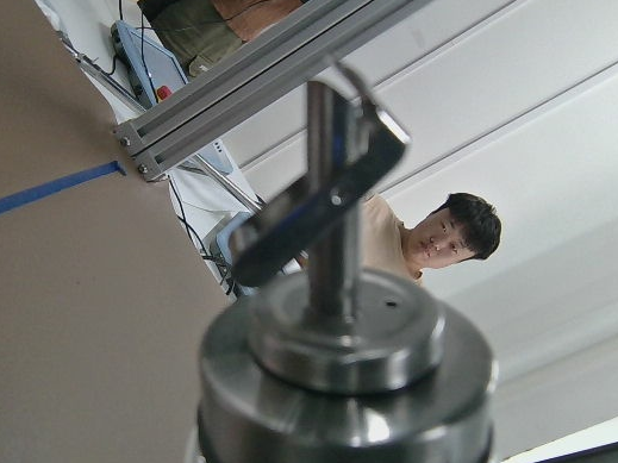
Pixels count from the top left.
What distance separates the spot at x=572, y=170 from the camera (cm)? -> Around 246.6 cm.
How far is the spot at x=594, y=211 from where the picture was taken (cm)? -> Roughly 250.9 cm from the viewpoint.
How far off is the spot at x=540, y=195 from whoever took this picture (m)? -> Around 2.507 m.
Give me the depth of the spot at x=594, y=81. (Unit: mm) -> Somewhere near 2353 mm.
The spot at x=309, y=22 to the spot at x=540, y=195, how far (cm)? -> ~224.0 cm
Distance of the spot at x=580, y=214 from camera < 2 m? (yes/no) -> no
